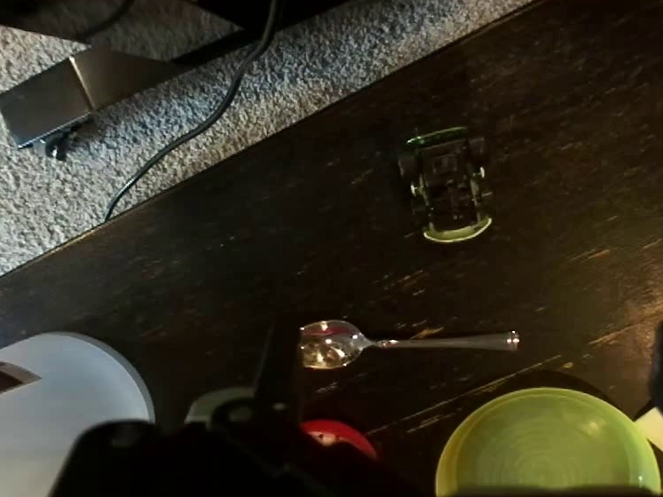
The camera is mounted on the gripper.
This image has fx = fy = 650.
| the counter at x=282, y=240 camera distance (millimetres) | 551 |
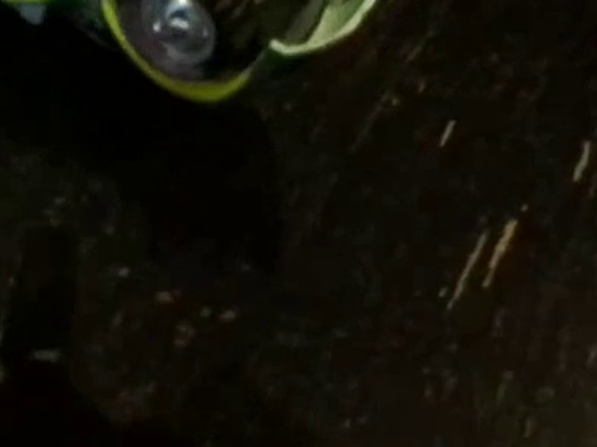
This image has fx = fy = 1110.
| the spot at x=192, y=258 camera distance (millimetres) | 214 |
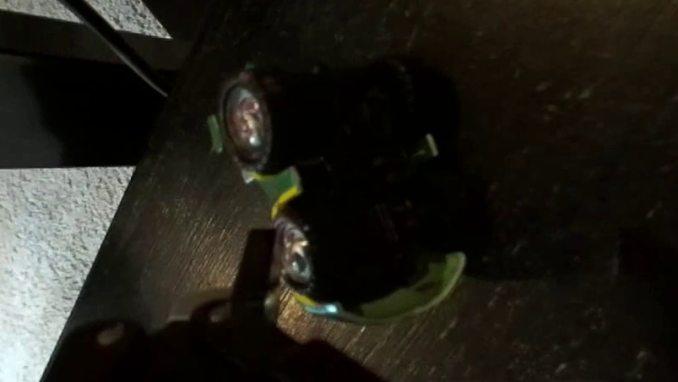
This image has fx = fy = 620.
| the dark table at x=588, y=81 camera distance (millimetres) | 177 |
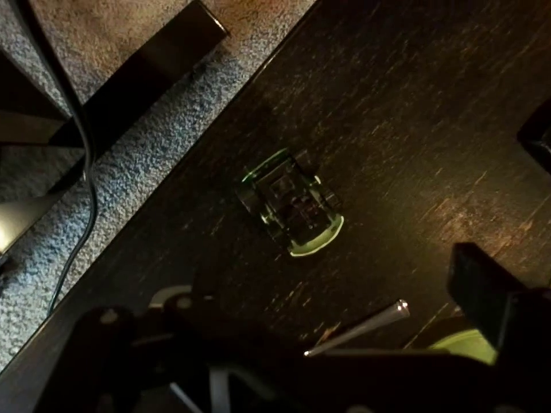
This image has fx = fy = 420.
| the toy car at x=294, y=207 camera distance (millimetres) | 351 |
